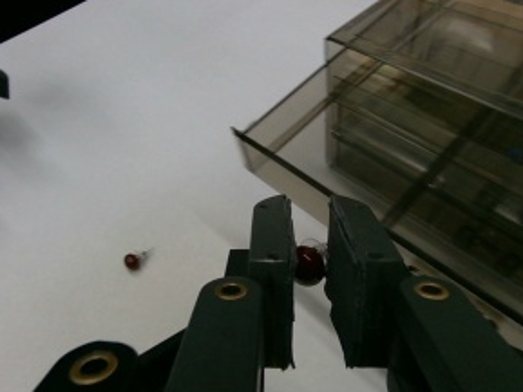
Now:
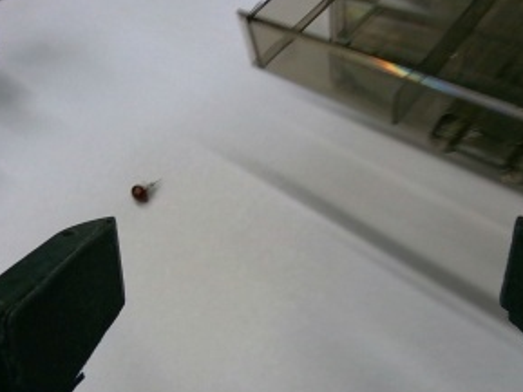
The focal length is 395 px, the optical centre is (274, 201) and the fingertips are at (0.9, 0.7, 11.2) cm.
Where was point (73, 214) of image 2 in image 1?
[68, 272]
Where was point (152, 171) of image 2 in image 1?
[146, 238]
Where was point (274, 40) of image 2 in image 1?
[260, 158]
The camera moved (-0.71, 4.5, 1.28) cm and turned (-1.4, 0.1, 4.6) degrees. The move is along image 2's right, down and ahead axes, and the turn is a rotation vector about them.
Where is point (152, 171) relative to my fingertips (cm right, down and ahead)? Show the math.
Match in image 1: (146, 238)
Lens distortion: small
Without the rotation = (146, 238) rotated by (1.4, -0.1, -4.6) degrees = (149, 238)
Shift in y = 238 − 171 = 67 px
Pixels from centre = 238 − 201 = 37 px
Depth = (focal length × move down − pixels from centre × move ahead) / shift = (395 × 4.5 − 37 × 1.28) / 67 = (1777.5 − 47.36) / 67 = 1730.14 / 67 = 25.8 cm
Right of the camera = (x − centre x) × depth / focal length = (152 − 274) × 25.8 / 395 = -8.0 cm
Down from the camera = (y − centre y) × depth / focal length = (171 − 201) × 25.8 / 395 = -2.0 cm
Offset = (right, down, depth) − fingertips = (-8.0, -2.0, 25.8) − (0.9, 0.7, 11.2) = (-8.9, -2.7, 14.6) cm
Between the fingers? no
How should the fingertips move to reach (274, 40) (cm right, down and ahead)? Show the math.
Match in image 1: (260, 158)
Lens distortion: small
Without the rotation = (260, 158) rotated by (1.4, -0.1, -4.6) degrees = (255, 150)
Shift in y = 150 − 40 = 110 px
Pixels from centre = 150 − 201 = -51 px
Depth = (focal length × move down − pixels from centre × move ahead) / shift = (395 × 4.5 − (-51) × 1.28) / 110 = (1777.5 − (-65.28)) / 110 = 1842.78 / 110 = 16.8 cm
Right of the camera = (x − centre x) × depth / focal length = (274 − 274) × 16.8 / 395 = 0.0 cm
Down from the camera = (y − centre y) × depth / focal length = (40 − 201) × 16.8 / 395 = -6.8 cm
Offset = (right, down, depth) − fingertips = (0.0, -6.8, 16.8) − (0.9, 0.7, 11.2) = (-0.9, -7.5, 5.6) cm
Between the fingers? no
